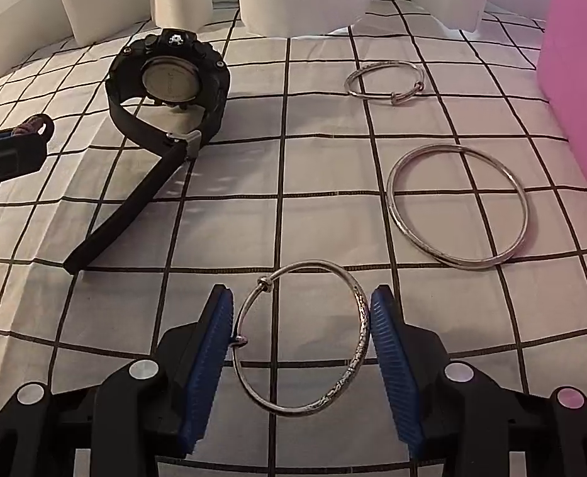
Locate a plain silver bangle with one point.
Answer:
(459,214)

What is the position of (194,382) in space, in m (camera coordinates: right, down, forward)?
(-0.021, 0.031, 0.078)

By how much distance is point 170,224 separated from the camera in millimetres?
172

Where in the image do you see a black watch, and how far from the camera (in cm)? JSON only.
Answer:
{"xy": [172, 88], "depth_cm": 19.9}

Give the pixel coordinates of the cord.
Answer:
(31, 123)

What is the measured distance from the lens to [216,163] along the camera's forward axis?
19.2 centimetres

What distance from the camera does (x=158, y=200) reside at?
0.593 ft

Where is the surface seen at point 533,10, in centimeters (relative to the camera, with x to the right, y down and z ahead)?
(23.4, -21.7, 27.5)

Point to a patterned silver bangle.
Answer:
[349, 375]

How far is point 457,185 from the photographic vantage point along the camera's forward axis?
0.174 m

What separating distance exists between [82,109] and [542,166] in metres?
0.293

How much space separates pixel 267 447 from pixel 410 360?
6.6 cm

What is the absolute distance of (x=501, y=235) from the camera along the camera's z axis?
0.157 m

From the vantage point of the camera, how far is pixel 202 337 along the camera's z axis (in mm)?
92

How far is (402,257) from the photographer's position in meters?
0.156

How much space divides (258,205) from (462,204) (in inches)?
3.72

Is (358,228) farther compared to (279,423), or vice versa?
(358,228)

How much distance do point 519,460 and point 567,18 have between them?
227 millimetres

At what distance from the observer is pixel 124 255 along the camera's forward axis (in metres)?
0.165

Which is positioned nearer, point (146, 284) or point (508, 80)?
point (146, 284)

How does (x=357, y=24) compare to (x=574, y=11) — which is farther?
(x=357, y=24)
